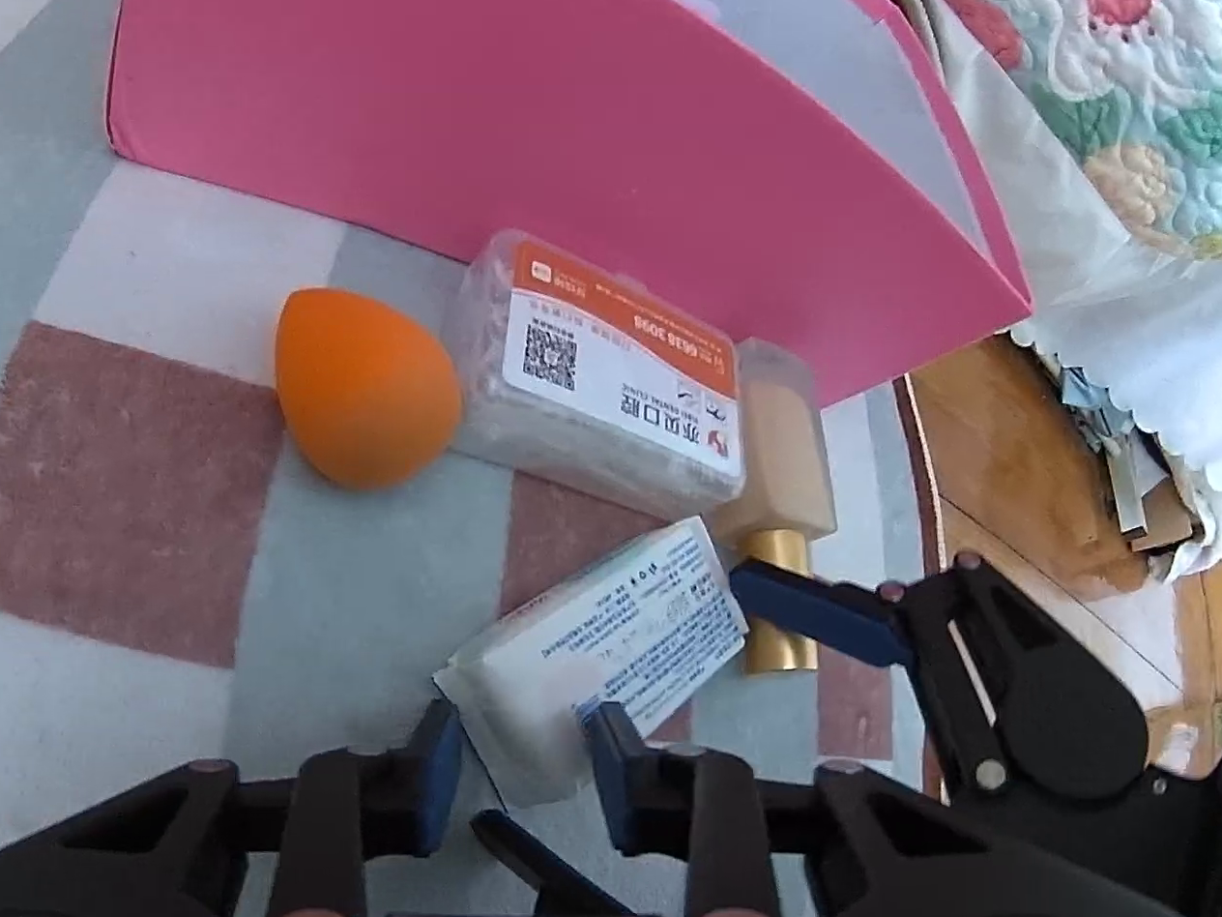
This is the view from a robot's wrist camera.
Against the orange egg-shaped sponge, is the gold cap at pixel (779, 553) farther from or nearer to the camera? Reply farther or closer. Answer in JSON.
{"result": "farther"}

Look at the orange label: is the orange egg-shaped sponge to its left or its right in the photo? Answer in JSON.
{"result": "left"}

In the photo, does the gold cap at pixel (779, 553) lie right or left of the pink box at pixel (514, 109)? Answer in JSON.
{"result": "right"}

